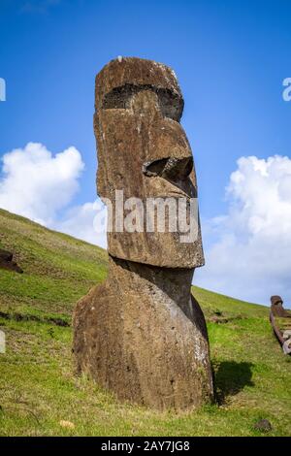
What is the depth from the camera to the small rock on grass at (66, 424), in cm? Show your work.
Opposite edges: (59, 422), (74, 426)
True size across the view ~ 24.6 cm
Size in the image = sqrt((74 - 59)**2 + (426 - 422)**2) = 16 px
Focal length ~ 530 px
Depth = focal length * true size / size in the image = 530 * 24.6 / 16 = 814.9 cm
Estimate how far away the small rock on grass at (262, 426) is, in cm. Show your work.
Opposite edges: (254, 426), (271, 426)
True size across the view ~ 30.3 cm
Size in the image = 271 - 254 = 17 px
Depth = focal length * true size / size in the image = 530 * 30.3 / 17 = 944.6 cm
